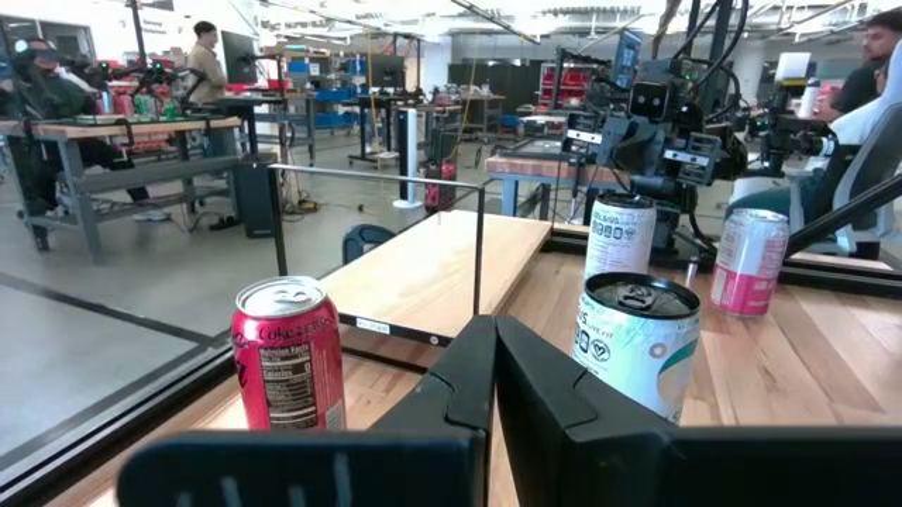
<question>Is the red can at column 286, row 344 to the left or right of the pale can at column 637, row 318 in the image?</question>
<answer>Left.</answer>
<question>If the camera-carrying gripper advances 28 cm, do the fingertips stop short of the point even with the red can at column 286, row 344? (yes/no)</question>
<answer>No.</answer>
